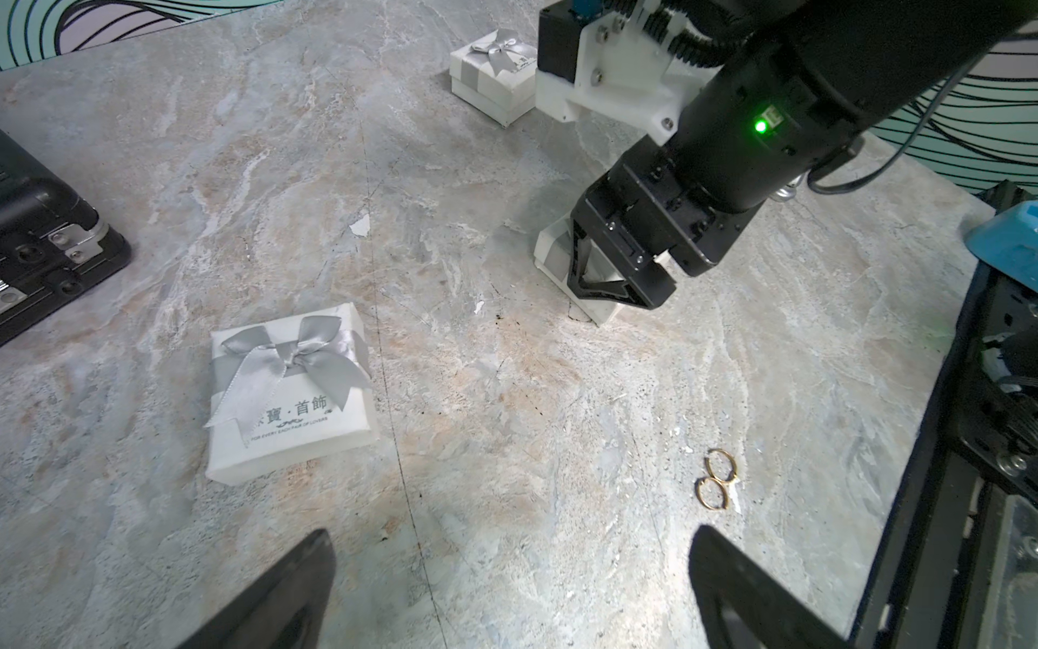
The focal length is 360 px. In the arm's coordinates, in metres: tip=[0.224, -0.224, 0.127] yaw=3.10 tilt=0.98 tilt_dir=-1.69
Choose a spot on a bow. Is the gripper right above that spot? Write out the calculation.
Bow: at (506, 41)
Where the gripper would land: (487, 541)
Offset right in the image ≈ 0.004 m
Offset up in the image ≈ 0.400 m
Image right, in the arm's axes = (cos(yaw), sin(yaw)) = (cos(3.10), sin(3.10)) = (-0.999, 0.042)
Image up, in the arm's axes = (-sin(yaw), cos(yaw)) = (-0.042, -0.999)
Move = offset right · image right + offset up · image up = 0.004 · (-0.999, 0.042) + 0.400 · (-0.042, -0.999) = (-0.021, -0.399) m
Target = tip + move = (0.224, -0.224) + (-0.021, -0.399) = (0.203, -0.623) m
Distance to move = √((-0.021)² + (-0.399)²) = 0.400 m
Lined up (within 0.02 m)? 0.400 ≥ 0.02, so no
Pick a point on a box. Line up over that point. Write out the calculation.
Box: at (499, 91)
Where the gripper would land: (487, 541)
Offset right in the image ≈ 0.000 m
Offset up in the image ≈ 0.344 m
Image right, in the arm's axes = (cos(yaw), sin(yaw)) = (cos(3.10), sin(3.10)) = (-0.999, 0.042)
Image up, in the arm's axes = (-sin(yaw), cos(yaw)) = (-0.042, -0.999)
Move = offset right · image right + offset up · image up = 0.000 · (-0.999, 0.042) + 0.344 · (-0.042, -0.999) = (-0.014, -0.344) m
Target = tip + move = (0.224, -0.224) + (-0.014, -0.344) = (0.210, -0.568) m
Distance to move = √((-0.014)² + (-0.344)²) = 0.344 m
Lined up before the move (within 0.02 m)? 0.344 ≥ 0.02, so no
